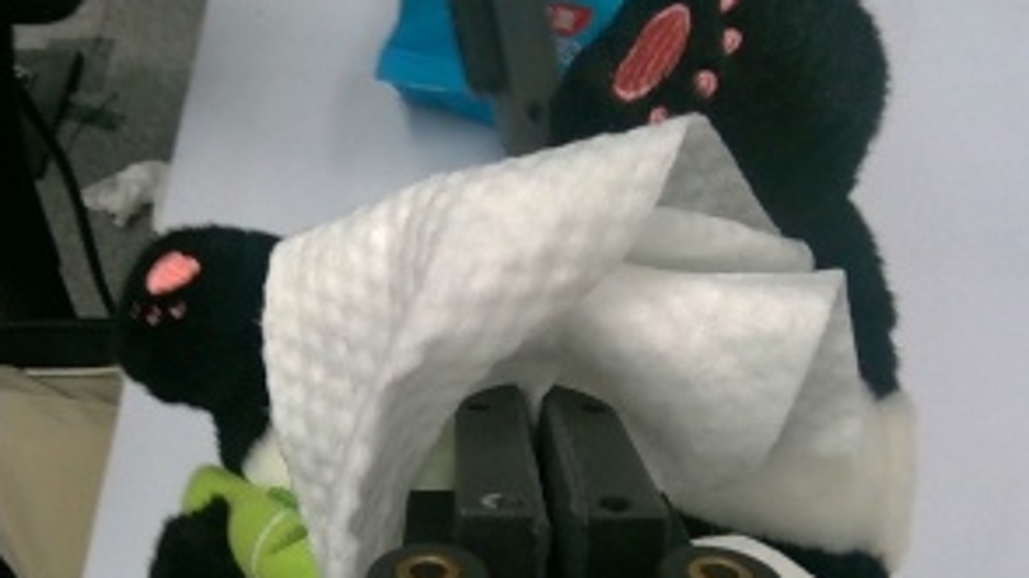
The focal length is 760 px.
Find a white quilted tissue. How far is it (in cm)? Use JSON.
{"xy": [589, 267], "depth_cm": 9.9}
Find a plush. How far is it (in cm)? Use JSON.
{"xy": [747, 50], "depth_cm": 12.4}
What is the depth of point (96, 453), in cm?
34.5
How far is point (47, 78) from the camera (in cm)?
127.2
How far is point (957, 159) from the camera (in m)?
0.30
